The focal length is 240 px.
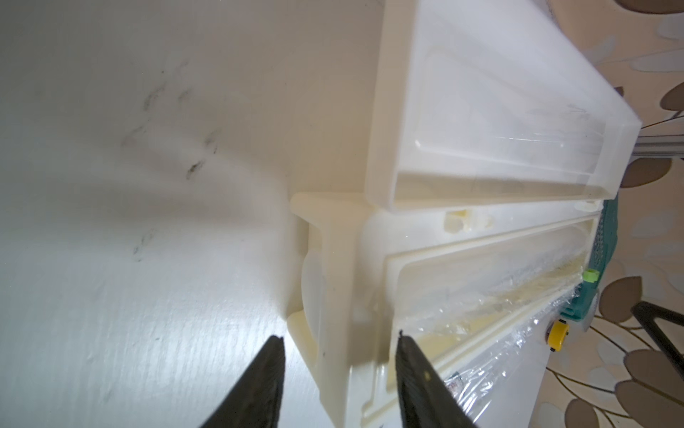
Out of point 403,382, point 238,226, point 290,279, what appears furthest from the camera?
point 290,279

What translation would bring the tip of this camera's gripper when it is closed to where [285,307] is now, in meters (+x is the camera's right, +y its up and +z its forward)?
(-0.036, -0.007, 0.060)

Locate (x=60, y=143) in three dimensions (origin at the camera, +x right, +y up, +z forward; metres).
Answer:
(-0.105, 0.024, 0.090)

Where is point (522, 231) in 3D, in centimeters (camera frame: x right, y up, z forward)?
(9.2, -0.9, 12.1)

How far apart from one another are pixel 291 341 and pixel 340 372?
85 millimetres

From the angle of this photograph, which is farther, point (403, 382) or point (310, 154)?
point (310, 154)

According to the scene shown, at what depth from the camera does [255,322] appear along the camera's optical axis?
0.146 meters

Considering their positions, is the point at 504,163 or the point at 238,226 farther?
the point at 238,226

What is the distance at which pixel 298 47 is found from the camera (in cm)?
13.0

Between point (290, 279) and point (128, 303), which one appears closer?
point (128, 303)

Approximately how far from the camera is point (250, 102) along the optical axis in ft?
0.401

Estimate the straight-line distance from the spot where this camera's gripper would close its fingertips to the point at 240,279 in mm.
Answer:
72

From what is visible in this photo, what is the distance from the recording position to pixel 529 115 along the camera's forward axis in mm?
108

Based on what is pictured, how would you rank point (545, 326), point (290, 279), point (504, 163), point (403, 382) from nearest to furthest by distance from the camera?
point (403, 382) < point (504, 163) < point (290, 279) < point (545, 326)

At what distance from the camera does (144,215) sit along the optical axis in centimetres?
10.7

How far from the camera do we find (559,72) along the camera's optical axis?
0.100 metres

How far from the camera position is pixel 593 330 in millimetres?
567

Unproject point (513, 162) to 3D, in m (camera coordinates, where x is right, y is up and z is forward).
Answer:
(0.080, 0.022, 0.111)

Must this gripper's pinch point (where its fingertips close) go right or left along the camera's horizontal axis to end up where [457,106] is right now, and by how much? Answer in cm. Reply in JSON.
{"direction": "right", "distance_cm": 4.1}

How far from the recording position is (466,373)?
1.084 ft

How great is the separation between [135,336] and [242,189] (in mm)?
82

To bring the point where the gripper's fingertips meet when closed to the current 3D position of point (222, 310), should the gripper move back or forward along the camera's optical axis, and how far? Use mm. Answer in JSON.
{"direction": "forward", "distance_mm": 39}

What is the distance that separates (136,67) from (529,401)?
82.5 cm

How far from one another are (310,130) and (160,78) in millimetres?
72

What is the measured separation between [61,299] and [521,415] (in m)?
0.778

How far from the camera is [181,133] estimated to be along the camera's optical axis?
10.9cm
